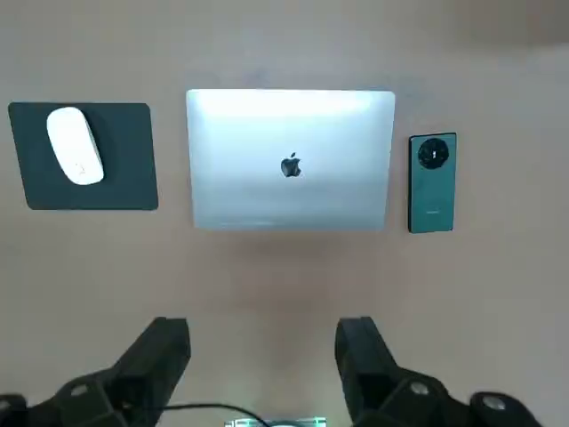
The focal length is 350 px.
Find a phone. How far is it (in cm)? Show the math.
Position in the image: (434, 201)
Endpoints: (431, 232), (432, 135)
Span in the image = sqrt((432 - 431)**2 + (232 - 135)**2) = 97 px
True span ~ 15.6 cm
Depth = focal length * true span / span in the image = 350 * 15.6 / 97 = 56.3 cm
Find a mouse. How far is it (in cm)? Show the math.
Position in the image: (77, 148)
Endpoints: (61, 108), (86, 184)
Span in the image = sqrt((86 - 61)**2 + (184 - 108)**2) = 80 px
True span ~ 11.3 cm
Depth = focal length * true span / span in the image = 350 * 11.3 / 80 = 49.4 cm
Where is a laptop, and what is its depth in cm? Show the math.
Position in the image: (292, 191)
Endpoints: (189, 159), (389, 159)
Span in the image = 389 - 189 = 200 px
True span ~ 30.7 cm
Depth = focal length * true span / span in the image = 350 * 30.7 / 200 = 53.7 cm
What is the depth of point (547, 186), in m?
0.557
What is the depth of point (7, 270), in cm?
57.4
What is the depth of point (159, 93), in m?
0.505
